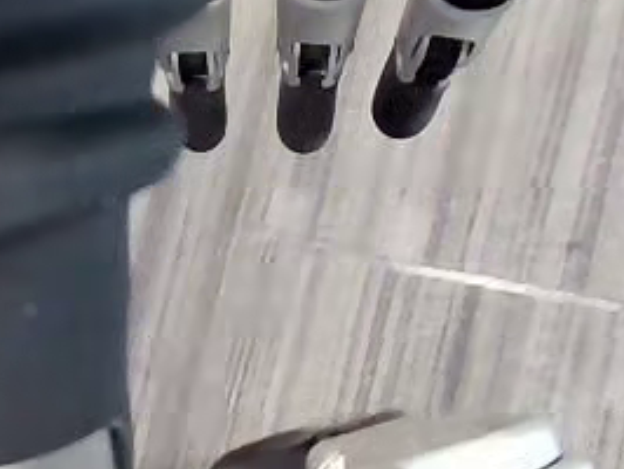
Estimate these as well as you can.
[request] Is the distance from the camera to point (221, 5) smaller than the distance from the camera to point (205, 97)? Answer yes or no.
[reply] Yes
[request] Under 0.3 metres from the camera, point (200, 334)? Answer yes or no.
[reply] No
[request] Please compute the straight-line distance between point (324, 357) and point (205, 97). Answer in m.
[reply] ~0.488 metres
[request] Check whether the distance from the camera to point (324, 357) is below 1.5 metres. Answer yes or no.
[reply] Yes
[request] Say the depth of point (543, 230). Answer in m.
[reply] ~0.654 metres
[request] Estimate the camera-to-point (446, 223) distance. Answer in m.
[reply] ~0.661 metres
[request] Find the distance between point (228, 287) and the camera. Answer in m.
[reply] ~0.658 metres
